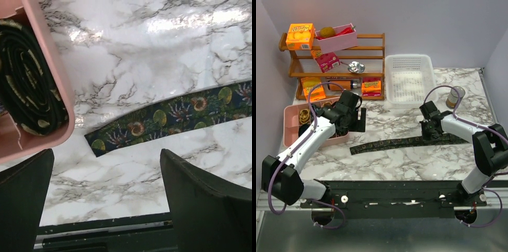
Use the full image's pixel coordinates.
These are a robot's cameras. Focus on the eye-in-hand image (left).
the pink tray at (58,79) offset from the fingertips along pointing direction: 0.064 meters.
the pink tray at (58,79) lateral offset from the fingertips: 0.042 meters left.
